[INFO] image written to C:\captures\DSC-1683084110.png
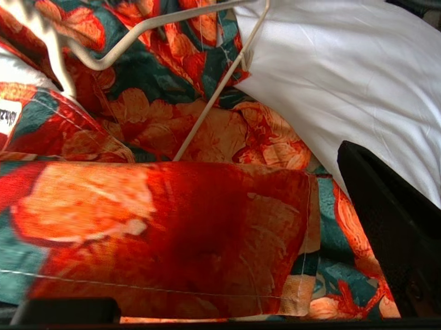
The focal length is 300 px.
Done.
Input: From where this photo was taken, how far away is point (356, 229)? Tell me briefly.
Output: It's 23.1 cm away.
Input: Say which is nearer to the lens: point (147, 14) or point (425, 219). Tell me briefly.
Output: The closer one is point (425, 219).
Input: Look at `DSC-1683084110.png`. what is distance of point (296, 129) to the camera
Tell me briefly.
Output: About 26.2 cm from the camera.
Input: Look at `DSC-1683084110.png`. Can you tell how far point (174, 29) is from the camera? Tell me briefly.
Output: It's roughly 25.1 cm from the lens.
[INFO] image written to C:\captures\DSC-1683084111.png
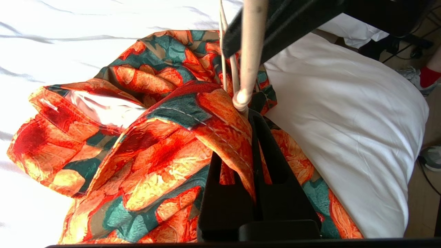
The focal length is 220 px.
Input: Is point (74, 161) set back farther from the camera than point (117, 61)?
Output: No.
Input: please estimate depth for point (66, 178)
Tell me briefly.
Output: Approximately 22.2 cm.
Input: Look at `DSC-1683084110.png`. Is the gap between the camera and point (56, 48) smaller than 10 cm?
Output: No.
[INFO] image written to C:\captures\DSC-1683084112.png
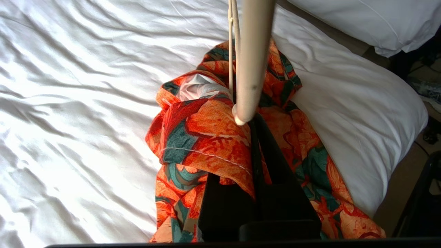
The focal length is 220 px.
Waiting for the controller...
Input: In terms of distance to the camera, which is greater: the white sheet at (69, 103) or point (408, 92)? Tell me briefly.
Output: Point (408, 92) is farther.
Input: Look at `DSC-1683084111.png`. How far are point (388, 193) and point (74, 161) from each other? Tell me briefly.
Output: That's roughly 37.4 cm.
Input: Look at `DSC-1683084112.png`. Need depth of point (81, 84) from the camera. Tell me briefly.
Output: Close to 41.2 cm.
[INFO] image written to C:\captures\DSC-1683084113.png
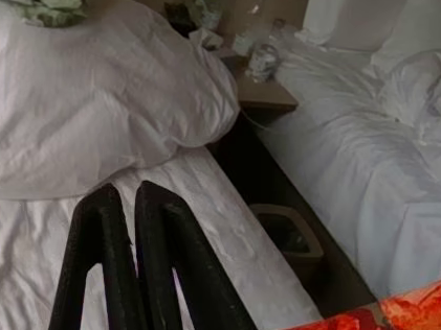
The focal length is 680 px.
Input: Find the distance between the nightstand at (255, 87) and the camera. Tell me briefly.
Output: Close to 224.6 cm.
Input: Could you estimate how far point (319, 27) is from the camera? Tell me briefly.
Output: 247.3 cm, roughly.
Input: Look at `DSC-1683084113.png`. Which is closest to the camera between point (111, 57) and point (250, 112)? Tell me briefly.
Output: Closer: point (111, 57)
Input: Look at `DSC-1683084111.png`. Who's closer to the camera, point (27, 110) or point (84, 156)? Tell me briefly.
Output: It looks like point (84, 156) is nearer.
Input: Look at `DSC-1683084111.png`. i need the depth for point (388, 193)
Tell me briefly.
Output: It's roughly 28.4 cm from the lens.
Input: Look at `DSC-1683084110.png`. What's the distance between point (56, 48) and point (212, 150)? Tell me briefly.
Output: They're about 14.5 cm apart.
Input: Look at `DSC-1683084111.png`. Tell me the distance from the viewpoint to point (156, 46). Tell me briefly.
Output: It's 29.9 cm away.
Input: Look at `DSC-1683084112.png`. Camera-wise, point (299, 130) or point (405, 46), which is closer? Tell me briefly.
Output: Point (299, 130), I think.
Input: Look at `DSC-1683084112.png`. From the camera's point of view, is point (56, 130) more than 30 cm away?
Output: Yes.
